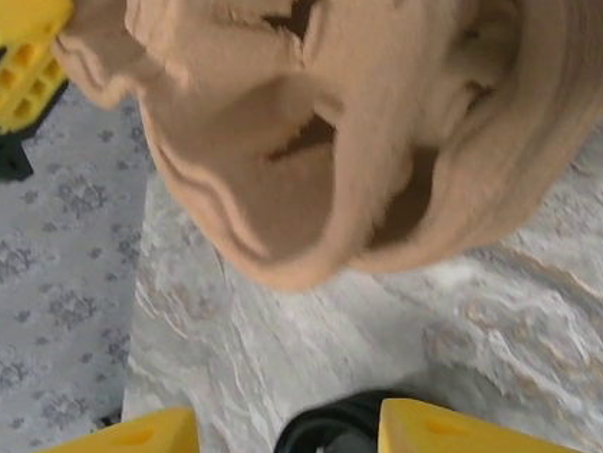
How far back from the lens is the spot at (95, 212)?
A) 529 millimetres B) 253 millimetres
A
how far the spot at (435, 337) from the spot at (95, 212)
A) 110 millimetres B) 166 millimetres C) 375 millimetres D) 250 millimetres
C
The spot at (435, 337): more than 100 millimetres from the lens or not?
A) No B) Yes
B
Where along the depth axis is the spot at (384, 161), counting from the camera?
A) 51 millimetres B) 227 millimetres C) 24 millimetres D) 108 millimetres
D
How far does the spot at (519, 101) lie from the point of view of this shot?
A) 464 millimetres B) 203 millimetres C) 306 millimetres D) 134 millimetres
D
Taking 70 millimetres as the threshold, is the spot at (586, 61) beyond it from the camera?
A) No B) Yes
B
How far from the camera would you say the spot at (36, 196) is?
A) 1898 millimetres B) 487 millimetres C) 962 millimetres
B
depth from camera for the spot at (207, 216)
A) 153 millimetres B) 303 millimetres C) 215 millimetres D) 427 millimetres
A
